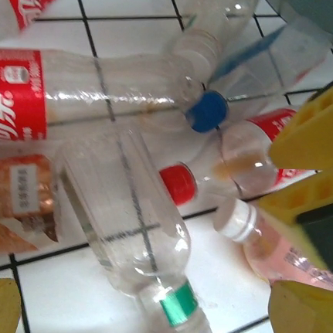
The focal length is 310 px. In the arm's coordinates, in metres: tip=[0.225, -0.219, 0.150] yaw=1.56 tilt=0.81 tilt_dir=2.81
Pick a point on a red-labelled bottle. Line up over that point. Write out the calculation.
Red-labelled bottle: at (48, 92)
Going straight down, the gripper lands at: (82, 284)
Error right in the image ~ -0.035 m
Error up in the image ~ 0.119 m
Image right, in the arm's axes = (cos(yaw), sin(yaw)) = (cos(1.56), sin(1.56)) = (0.011, 1.000)
Image up, in the arm's axes = (-sin(yaw), cos(yaw)) = (-1.000, 0.011)
Move = error right * image right + error up * image up = -0.035 * (0.011, 1.000) + 0.119 * (-1.000, 0.011) = (-0.119, -0.034) m
Goal = tip + move = (0.225, -0.219) + (-0.119, -0.034) = (0.106, -0.253) m
Distance to move = sqrt((-0.119)**2 + (-0.034)**2) = 0.124 m
Lined up before moving (within 0.02 m)? 0.124 >= 0.02, so no
